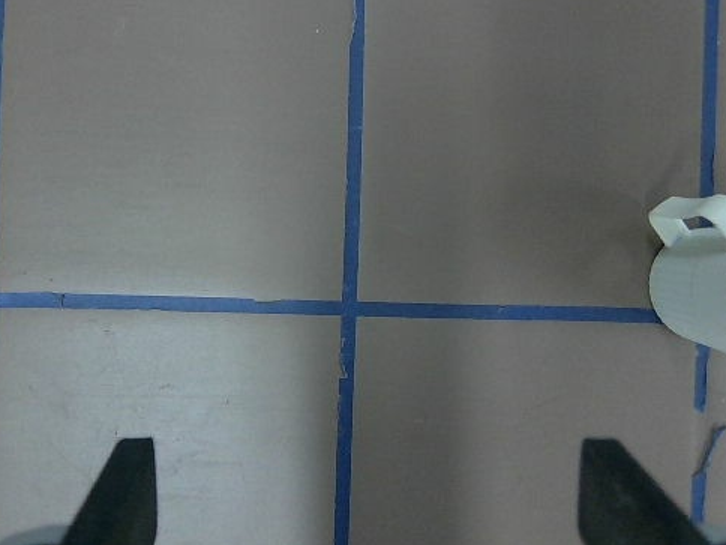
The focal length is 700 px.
Looking down the gripper's axis, the fingertips are behind the cup at (716, 277) by twenty-four centimetres.
Taken left-right from the claw, the cup at (716, 277) is located twenty-two centimetres to the right.
